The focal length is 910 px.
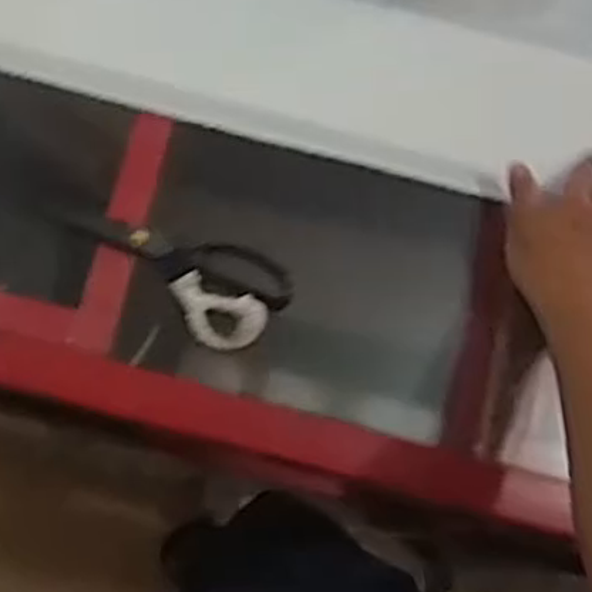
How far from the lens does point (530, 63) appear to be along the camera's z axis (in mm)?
840

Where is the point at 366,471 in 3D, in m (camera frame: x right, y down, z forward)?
(0.052, 0.135, 0.716)

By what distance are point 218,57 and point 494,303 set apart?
1.036 ft

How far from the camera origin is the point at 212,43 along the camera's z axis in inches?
31.40

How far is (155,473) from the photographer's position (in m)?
1.46

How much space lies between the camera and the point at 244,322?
27.70 inches

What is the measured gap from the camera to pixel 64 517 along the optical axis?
1.51 metres

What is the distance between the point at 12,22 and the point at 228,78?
19.6 cm

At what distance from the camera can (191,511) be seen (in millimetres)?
1453

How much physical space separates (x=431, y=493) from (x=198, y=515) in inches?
31.45

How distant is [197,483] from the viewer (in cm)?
144.2

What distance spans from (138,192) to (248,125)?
10.5cm

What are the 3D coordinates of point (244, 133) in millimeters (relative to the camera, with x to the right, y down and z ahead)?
(-43, -133, 741)

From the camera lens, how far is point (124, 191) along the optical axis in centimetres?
72.5

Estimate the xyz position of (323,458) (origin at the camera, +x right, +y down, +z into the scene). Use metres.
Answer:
(0.020, 0.125, 0.712)

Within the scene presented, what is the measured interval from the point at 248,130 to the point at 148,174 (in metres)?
0.09

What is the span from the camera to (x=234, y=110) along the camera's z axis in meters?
0.74

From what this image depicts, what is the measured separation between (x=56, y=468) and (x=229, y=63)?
92.7 centimetres
